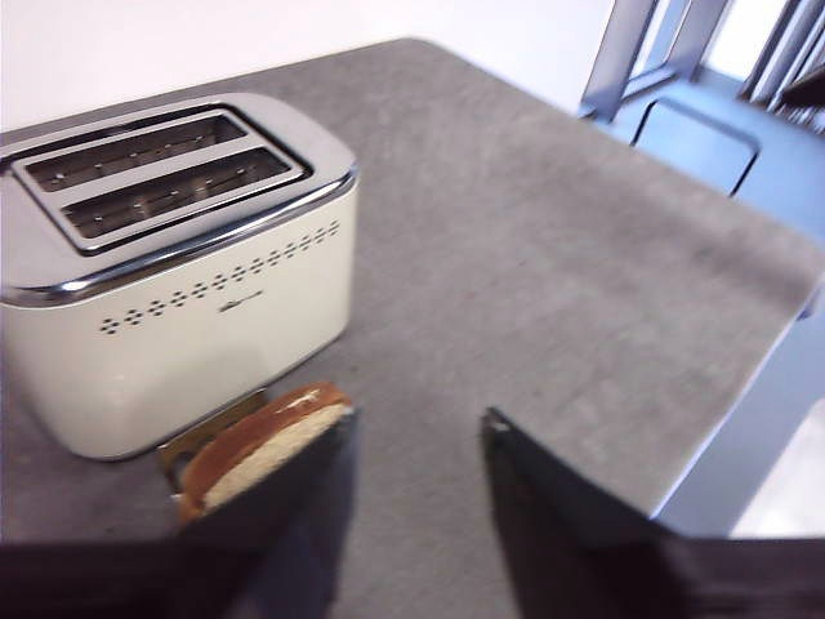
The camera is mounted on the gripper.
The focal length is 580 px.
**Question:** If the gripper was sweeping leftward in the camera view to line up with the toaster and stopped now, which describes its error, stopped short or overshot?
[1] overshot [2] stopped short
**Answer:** 2

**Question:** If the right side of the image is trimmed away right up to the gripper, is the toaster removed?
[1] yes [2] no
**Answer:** 2

